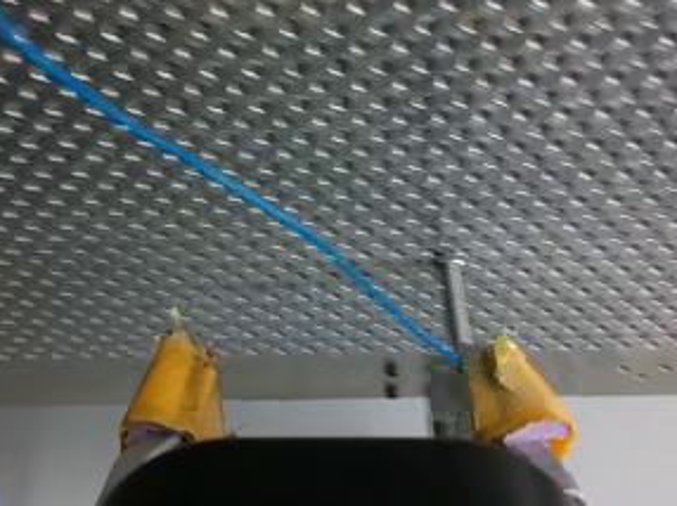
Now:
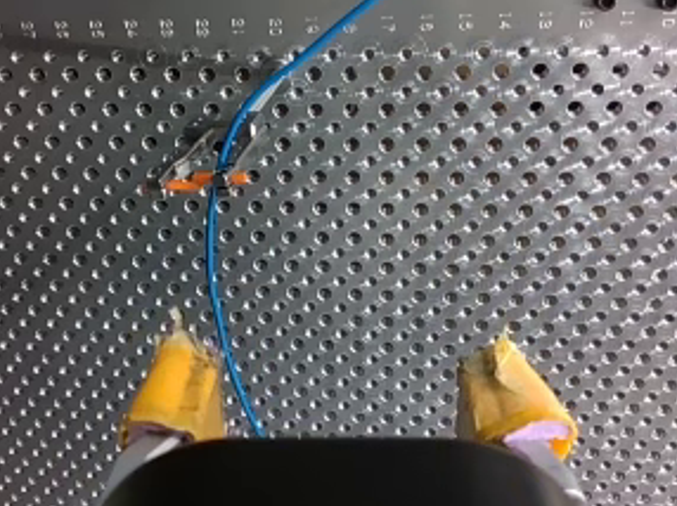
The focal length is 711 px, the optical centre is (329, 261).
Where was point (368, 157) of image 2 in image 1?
out of view
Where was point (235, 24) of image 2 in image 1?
out of view
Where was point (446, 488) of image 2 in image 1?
on the gripper
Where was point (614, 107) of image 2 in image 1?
out of view
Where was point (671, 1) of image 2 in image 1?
out of view
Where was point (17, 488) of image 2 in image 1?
out of view
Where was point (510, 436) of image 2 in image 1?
on the gripper
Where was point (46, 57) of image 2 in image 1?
out of view
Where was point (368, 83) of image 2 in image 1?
out of view
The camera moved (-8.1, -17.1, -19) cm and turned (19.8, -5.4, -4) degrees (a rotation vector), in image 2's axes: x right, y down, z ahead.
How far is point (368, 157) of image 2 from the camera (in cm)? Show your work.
In image 1: out of view, so can't triangulate
Depth ≈ 40.9 cm
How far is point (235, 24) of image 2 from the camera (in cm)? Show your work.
In image 1: out of view, so can't triangulate
Depth ≈ 38.3 cm
